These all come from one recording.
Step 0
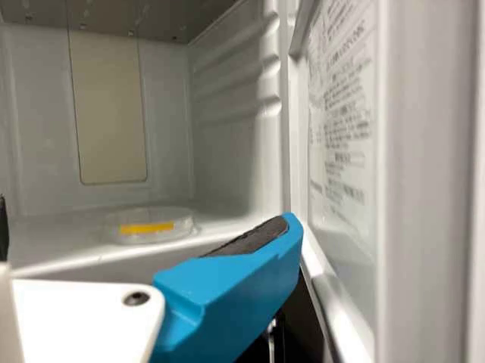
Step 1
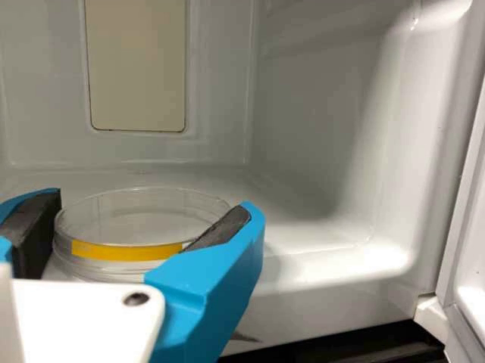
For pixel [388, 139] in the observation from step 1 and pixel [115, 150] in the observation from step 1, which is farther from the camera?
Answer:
pixel [115, 150] in the observation from step 1
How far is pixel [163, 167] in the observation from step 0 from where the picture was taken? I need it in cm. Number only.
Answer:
52.3
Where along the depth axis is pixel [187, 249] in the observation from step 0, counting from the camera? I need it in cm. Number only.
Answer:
29.6
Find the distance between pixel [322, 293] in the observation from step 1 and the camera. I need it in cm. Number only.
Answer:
12.8
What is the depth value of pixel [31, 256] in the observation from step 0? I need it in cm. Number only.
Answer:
28.6
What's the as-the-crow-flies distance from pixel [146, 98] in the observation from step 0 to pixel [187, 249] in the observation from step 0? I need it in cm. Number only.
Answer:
29.3
